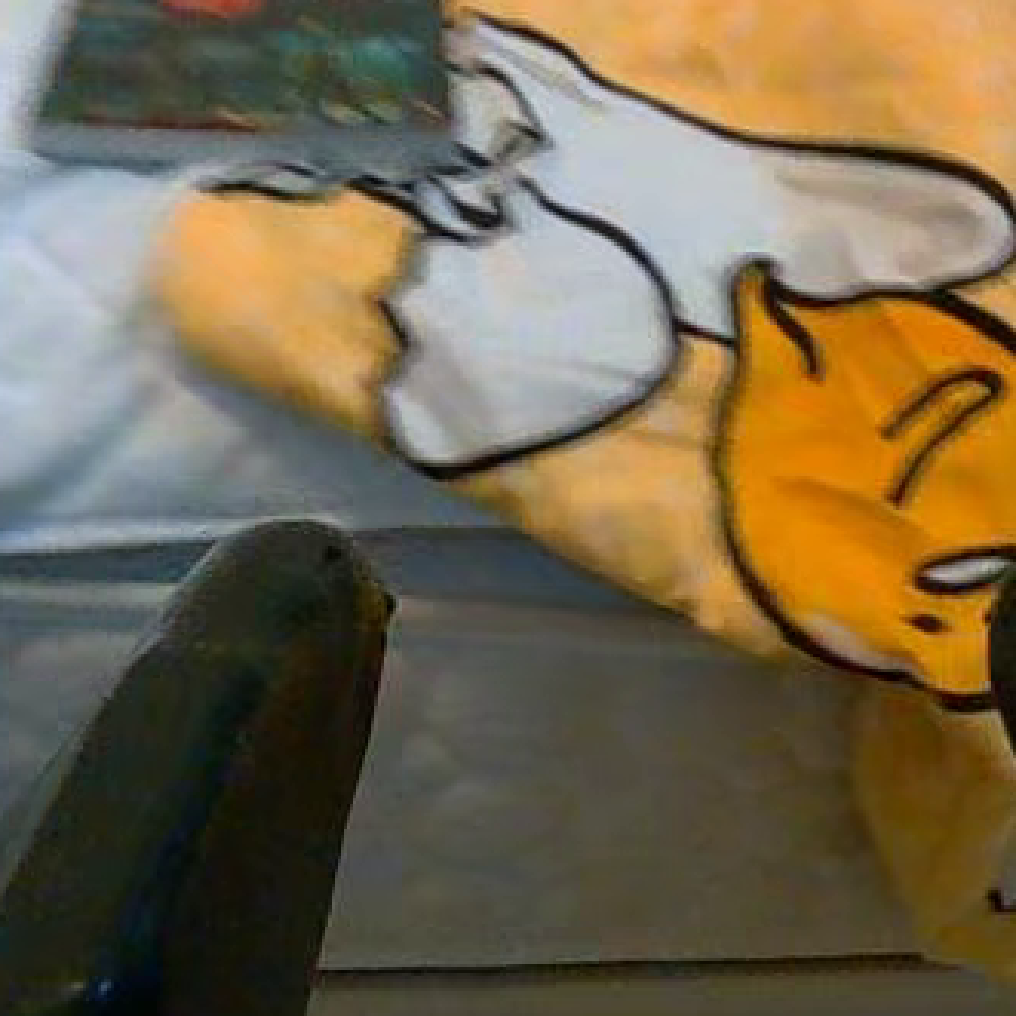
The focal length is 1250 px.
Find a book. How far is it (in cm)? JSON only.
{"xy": [250, 16], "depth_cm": 44.8}
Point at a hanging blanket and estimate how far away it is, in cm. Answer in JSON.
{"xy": [879, 360], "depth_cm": 36.3}
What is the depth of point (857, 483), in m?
0.346
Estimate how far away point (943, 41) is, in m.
0.400
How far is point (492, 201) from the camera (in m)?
0.397
